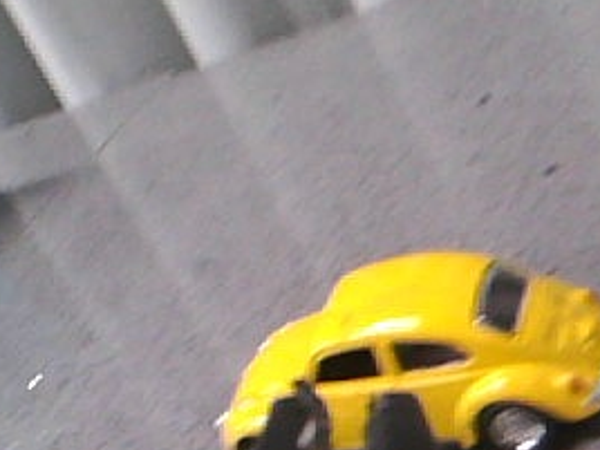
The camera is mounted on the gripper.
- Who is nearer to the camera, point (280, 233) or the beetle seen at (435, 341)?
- the beetle seen at (435, 341)
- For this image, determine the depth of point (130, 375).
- ~388 mm
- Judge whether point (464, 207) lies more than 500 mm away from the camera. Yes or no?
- no
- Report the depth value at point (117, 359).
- ~404 mm
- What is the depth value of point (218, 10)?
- ~722 mm
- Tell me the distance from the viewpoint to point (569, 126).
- ~403 mm
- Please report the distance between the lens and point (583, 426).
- ~258 mm
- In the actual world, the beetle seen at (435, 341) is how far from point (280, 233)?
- ~188 mm
